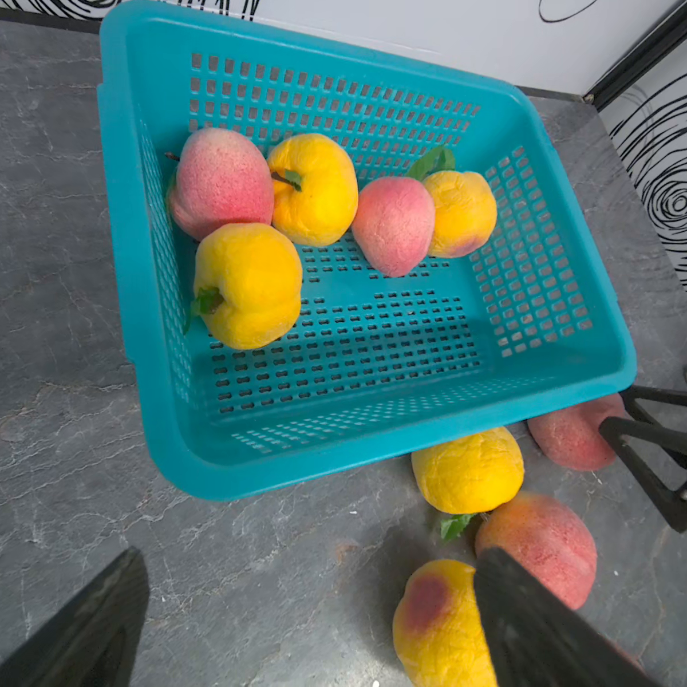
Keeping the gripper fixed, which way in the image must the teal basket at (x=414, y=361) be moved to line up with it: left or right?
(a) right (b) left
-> b
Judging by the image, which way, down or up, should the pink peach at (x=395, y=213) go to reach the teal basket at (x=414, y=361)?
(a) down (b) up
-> a
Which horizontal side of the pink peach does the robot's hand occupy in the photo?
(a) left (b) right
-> a
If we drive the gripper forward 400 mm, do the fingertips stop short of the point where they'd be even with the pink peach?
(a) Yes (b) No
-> b
